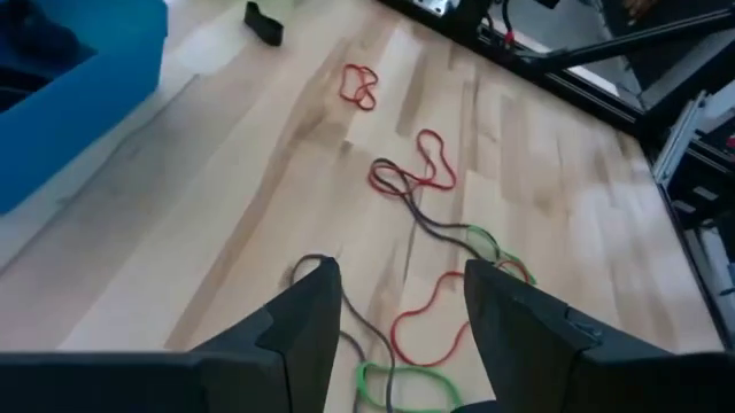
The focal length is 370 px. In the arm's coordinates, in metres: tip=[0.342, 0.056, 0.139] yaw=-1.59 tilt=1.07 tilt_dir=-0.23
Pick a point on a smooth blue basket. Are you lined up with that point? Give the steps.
Smooth blue basket: pixel (57, 121)
Going straight down, the gripper lands at: (298, 391)
Gap right in the image: about -0.165 m
Gap up in the image: about 0.120 m
Image right, in the arm's axes = (cos(yaw), sin(yaw)) = (cos(-1.59), sin(-1.59)) = (-0.019, -1.000)
Image up, in the arm's axes = (-sin(yaw), cos(yaw)) = (1.000, -0.019)
Move = gap right * image right + gap up * image up = -0.165 * (-0.019, -1.000) + 0.120 * (1.000, -0.019) = (0.123, 0.163) m
New position = tip + move = (0.342, 0.056) + (0.123, 0.163) = (0.465, 0.219) m
Length of the move = sqrt(0.123^2 + 0.163^2) = 0.204 m
Lined up (within 0.02 m)? 0.204 >= 0.02, so no
